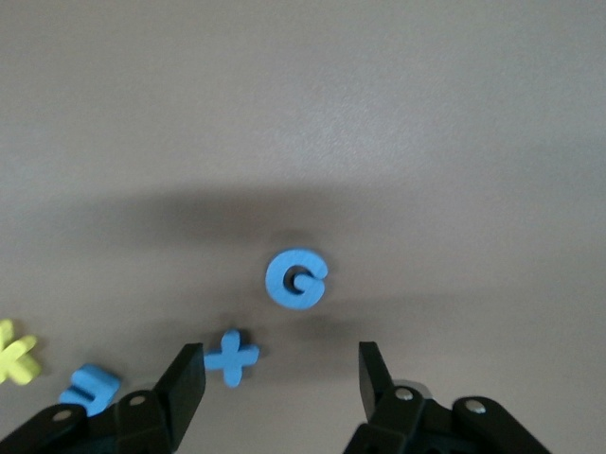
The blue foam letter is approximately 1.2 inches in width.
